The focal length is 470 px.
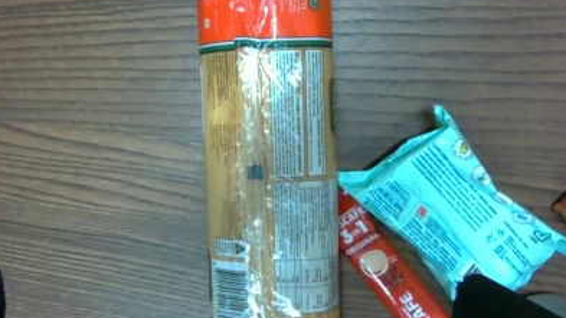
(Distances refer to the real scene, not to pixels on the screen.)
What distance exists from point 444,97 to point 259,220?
14.2 cm

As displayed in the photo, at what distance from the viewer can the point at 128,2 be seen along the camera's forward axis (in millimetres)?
303

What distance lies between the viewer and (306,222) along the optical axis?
286mm

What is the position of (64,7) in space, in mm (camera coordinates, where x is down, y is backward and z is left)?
(-105, -304, 152)

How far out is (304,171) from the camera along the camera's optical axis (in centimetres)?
28.1

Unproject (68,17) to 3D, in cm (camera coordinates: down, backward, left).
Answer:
(-9.8, -30.5, 14.9)

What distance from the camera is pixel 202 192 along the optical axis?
1.047 ft

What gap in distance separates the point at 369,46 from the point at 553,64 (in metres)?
0.113

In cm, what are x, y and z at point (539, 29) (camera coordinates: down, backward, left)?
(-8.1, -30.3, -15.9)

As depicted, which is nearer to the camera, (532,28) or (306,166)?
(306,166)

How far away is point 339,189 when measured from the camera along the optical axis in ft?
1.022

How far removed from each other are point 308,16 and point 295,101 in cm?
5.0

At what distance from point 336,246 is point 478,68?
0.474 ft

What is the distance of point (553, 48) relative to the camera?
30.4 cm

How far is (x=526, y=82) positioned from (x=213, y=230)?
0.218m

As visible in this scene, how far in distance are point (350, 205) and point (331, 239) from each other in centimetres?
2.8

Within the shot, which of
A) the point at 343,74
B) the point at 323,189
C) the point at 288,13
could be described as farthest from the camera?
the point at 343,74

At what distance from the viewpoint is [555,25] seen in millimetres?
302

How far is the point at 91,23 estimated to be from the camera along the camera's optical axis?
30.6cm

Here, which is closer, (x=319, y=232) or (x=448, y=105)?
(x=319, y=232)

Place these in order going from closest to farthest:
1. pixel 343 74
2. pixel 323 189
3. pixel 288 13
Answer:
pixel 288 13 → pixel 323 189 → pixel 343 74

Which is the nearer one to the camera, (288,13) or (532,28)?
(288,13)

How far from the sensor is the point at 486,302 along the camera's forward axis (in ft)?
0.294
